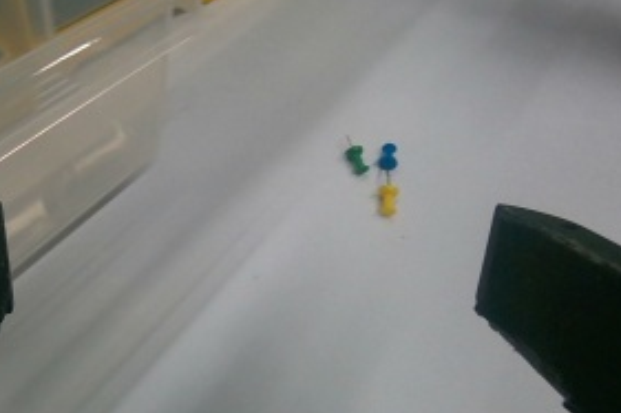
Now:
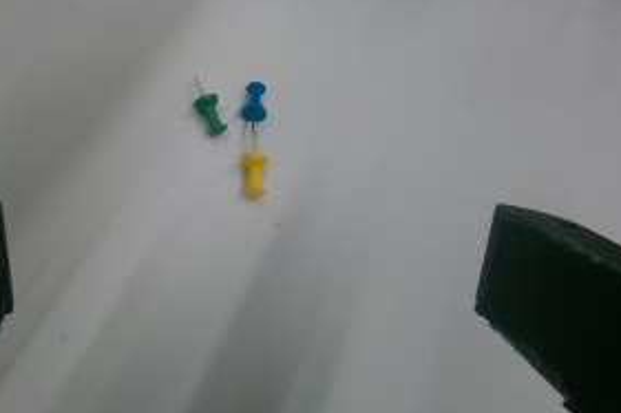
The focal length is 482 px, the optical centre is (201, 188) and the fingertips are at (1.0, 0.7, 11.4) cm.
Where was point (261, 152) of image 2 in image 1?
[393, 186]
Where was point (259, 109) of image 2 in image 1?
[392, 161]
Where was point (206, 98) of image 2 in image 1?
[354, 148]
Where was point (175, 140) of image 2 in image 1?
[329, 174]
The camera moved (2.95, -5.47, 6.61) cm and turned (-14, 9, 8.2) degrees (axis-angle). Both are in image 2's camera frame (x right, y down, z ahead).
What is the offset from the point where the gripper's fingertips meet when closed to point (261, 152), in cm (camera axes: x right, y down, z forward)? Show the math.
Same point in image 1: (393, 186)
Lens distortion: small
Corrected for the turn = (393, 186) rotated by (14, -9, -8.2) degrees = (304, 47)
Disparity in y = 47 - 152 = -105 px
Pixels from centre = 47 - 188 = -141 px
Depth = (focal length * move down - pixels from centre * move ahead) / disparity = (482 * (-5.47) - (-141) * 6.61) / (-105) = (-2636.54 - (-932.01)) / (-105) = -1704.53 / (-105) = 16.2 cm
Right of the camera = (x - centre x) * depth / focal length = (261 - 201) * 16.2 / 482 = 2.0 cm
Down from the camera = (y - centre y) * depth / focal length = (152 - 188) * 16.2 / 482 = -1.2 cm
From the fingertips = (right, down, depth) - fingertips = (2.0, -1.2, 16.2) - (1.0, 0.7, 11.4) = (1.0, -1.9, 4.8) cm
Between the fingers? no
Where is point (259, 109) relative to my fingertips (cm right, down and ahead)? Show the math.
Same point in image 1: (392, 161)
Lens distortion: small
Corrected for the turn = (392, 161) rotated by (14, -9, -8.2) degrees = (302, 21)
Disparity in y = 21 - 109 = -88 px
Pixels from centre = 21 - 188 = -167 px
Depth = (focal length * move down - pixels from centre * move ahead) / disparity = (482 * (-5.47) - (-167) * 6.61) / (-88) = (-2636.54 - (-1103.87)) / (-88) = -1532.67 / (-88) = 17.4 cm
Right of the camera = (x - centre x) * depth / focal length = (259 - 201) * 17.4 / 482 = 2.1 cm
Down from the camera = (y - centre y) * depth / focal length = (109 - 188) * 17.4 / 482 = -2.9 cm
From the fingertips = (right, down, depth) - fingertips = (2.1, -2.9, 17.4) - (1.0, 0.7, 11.4) = (1.1, -3.6, 6.0) cm
Between the fingers? no
